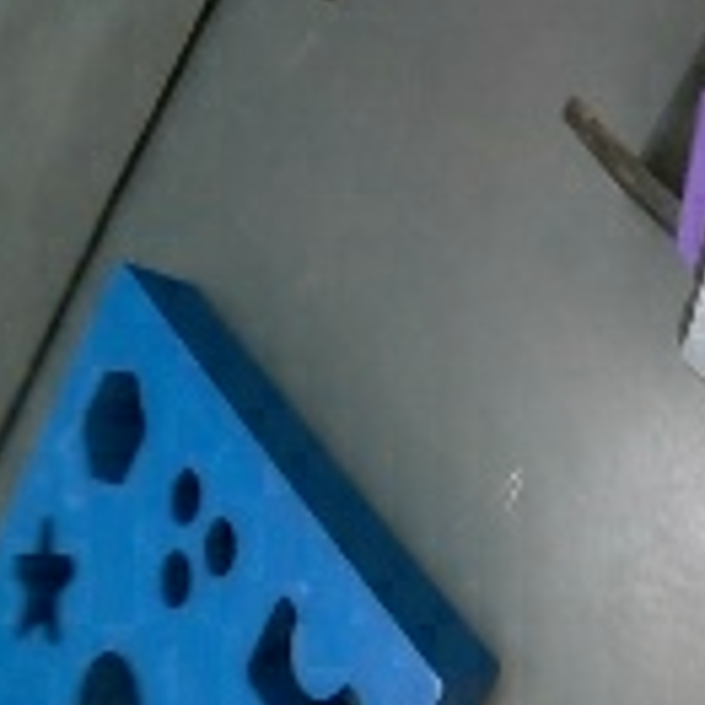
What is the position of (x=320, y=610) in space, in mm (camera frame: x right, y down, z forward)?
(-11, 75, 337)

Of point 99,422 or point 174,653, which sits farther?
point 99,422

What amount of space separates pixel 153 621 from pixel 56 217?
20.6cm

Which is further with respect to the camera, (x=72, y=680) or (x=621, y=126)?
(x=72, y=680)

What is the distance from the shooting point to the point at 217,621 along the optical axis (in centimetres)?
36.6

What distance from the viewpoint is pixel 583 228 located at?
34.2 cm

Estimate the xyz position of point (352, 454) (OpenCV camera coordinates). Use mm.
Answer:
(1, 35, 397)

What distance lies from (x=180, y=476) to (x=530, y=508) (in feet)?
0.509

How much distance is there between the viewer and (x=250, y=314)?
1.450 feet

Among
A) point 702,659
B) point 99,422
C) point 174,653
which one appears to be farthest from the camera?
point 99,422

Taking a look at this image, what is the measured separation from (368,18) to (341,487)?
175 mm

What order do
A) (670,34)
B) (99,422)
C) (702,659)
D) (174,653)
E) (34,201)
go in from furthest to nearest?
(34,201) → (99,422) → (174,653) → (670,34) → (702,659)

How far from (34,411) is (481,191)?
0.302 meters

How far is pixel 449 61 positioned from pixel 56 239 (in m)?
0.252

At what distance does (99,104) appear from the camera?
0.489 meters

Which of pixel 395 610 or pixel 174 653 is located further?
pixel 174 653

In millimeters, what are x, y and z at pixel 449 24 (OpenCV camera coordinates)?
(46, -117, 391)

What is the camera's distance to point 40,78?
0.482 metres

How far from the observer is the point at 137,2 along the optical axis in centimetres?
47.4

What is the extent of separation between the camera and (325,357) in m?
0.412

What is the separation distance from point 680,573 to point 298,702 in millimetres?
160

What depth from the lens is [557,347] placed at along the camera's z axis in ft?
1.129

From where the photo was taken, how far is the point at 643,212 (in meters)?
0.328
